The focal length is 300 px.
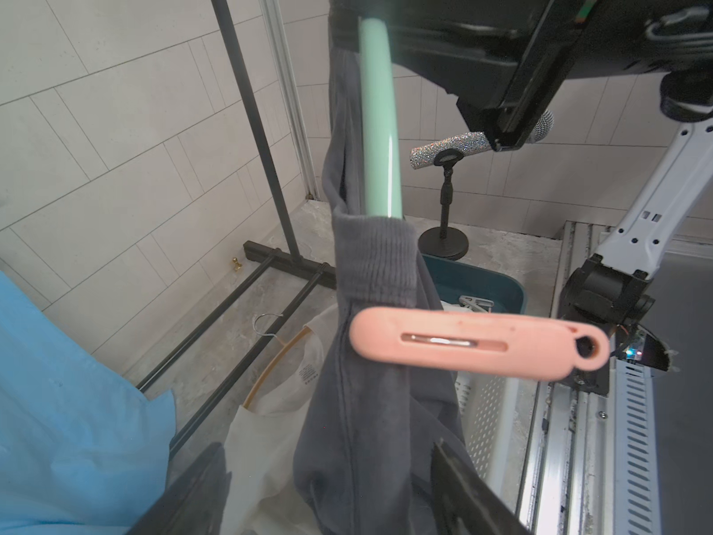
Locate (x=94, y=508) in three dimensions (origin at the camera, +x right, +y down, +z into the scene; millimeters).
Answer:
(-347, 297, 351)

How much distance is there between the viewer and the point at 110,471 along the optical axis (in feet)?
1.235

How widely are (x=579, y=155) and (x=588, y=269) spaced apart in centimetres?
32.3

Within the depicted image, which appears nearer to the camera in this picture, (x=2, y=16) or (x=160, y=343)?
(x=2, y=16)

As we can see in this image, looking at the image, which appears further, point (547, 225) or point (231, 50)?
point (547, 225)

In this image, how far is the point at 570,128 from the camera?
0.638m

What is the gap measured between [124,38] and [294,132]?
45.0cm

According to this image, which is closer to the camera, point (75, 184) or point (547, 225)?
point (75, 184)

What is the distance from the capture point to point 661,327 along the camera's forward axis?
20.79 inches

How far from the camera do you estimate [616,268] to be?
42.9 cm

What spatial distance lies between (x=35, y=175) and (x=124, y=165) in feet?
0.433

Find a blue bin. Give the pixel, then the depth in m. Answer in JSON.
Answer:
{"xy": [478, 287], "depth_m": 0.605}

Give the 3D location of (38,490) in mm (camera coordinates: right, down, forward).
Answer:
(-367, 240, 300)

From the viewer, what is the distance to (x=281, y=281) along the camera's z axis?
71.4 centimetres

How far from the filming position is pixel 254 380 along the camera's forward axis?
21.05 inches

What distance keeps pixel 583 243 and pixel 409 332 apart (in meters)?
0.758

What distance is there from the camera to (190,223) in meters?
0.675

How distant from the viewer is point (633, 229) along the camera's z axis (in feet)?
1.368
